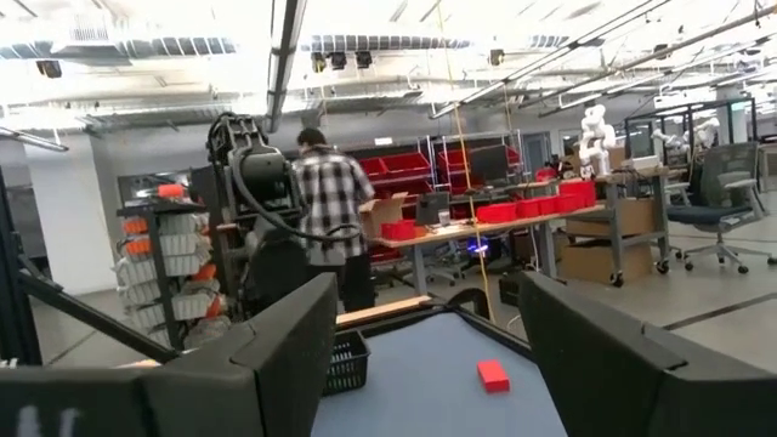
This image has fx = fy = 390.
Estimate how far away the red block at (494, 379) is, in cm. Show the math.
Real size: about 4.7 cm
Endpoints: (485, 361), (501, 392)
Size in the image = sqrt((501 - 485)^2 + (392 - 361)^2) = 35 px
Depth = focal length * real size / size in the image = 390 * 4.7 / 35 = 52.4 cm
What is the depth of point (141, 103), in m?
4.361
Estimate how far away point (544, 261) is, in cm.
321.5
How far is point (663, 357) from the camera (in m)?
0.061
